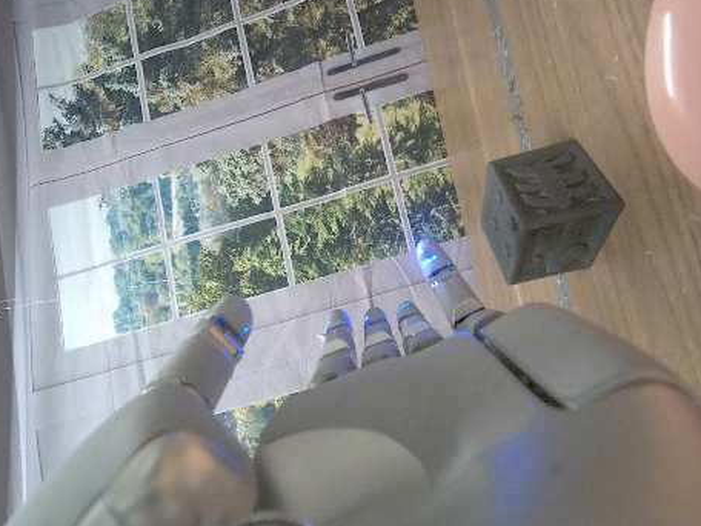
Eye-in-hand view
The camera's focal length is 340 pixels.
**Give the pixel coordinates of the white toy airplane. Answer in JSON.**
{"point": null}

**Which lies at the greater depth: the dark grey cube or pixel <369, 199>? Answer in JSON.**
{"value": "pixel <369, 199>"}

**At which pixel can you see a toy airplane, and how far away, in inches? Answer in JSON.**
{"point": null, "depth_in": null}

